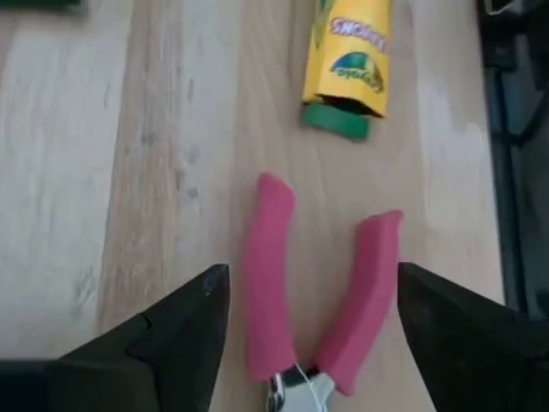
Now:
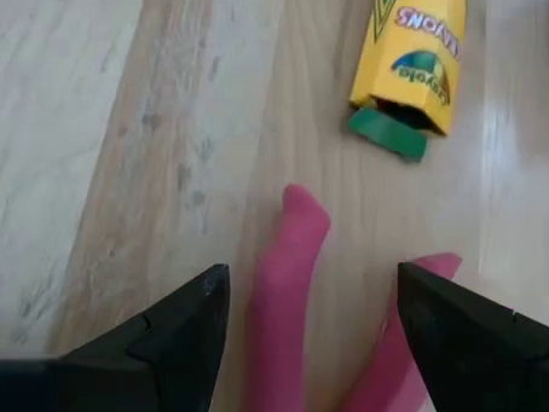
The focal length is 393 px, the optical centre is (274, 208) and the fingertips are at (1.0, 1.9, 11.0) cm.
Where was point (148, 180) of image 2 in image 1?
[152, 184]
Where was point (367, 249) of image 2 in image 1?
[331, 210]
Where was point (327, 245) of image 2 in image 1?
[298, 213]
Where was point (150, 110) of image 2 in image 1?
[146, 130]
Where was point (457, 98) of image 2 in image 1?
[390, 85]
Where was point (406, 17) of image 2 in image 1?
[339, 26]
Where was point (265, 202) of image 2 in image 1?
[245, 188]
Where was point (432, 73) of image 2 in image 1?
[364, 69]
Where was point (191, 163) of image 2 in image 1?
[184, 166]
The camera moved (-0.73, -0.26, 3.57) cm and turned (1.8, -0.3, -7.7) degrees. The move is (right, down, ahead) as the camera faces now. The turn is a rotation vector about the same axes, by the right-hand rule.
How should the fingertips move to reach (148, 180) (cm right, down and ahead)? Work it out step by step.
Same point in image 1: (152, 184)
Lens distortion: small, but the parallax is too slight for a reliable depth
Depth ~ 11.7 cm
Right of the camera = (x - centre x) * depth / focal length = (148 - 274) * 11.7 / 393 = -3.8 cm
Down from the camera = (y - centre y) * depth / focal length = (180 - 208) * 11.7 / 393 = -0.8 cm
Offset = (right, down, depth) - fingertips = (-3.8, -0.8, 11.7) - (1.0, 1.9, 11.0) = (-4.8, -2.7, 0.7) cm
Between the fingers? no
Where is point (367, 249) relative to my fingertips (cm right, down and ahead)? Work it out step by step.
Same point in image 1: (331, 210)
Lens distortion: small
Without the rotation = (331, 210) rotated by (-1.8, 0.3, 7.7) degrees = (332, 230)
Shift in x = 332 - 367 = -35 px
Pixels from centre = 332 - 274 = 58 px
Depth = (focal length * move right - pixels from centre * move ahead) / shift = (393 * (-0.73) - 58 * 3.57) / (-35) = (-286.89 - 207.06) / (-35) = -493.95 / (-35) = 14.1 cm
Right of the camera = (x - centre x) * depth / focal length = (367 - 274) * 14.1 / 393 = 3.3 cm
Down from the camera = (y - centre y) * depth / focal length = (249 - 208) * 14.1 / 393 = 1.5 cm
Offset = (right, down, depth) - fingertips = (3.3, 1.5, 14.1) - (1.0, 1.9, 11.0) = (2.3, -0.4, 3.1) cm
Between the fingers? no
